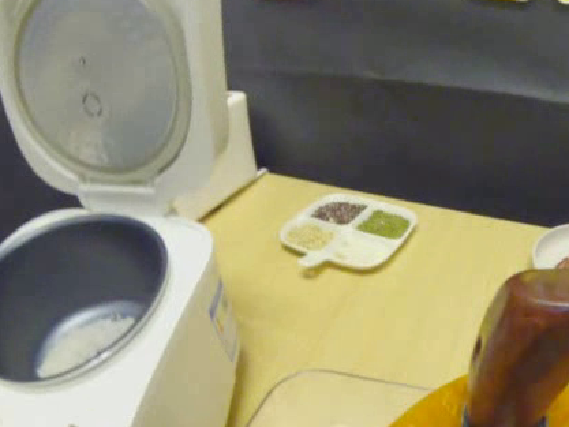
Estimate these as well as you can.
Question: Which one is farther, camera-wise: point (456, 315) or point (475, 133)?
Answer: point (475, 133)

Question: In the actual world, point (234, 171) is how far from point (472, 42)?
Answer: 45 cm

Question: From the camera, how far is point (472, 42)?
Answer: 60 cm

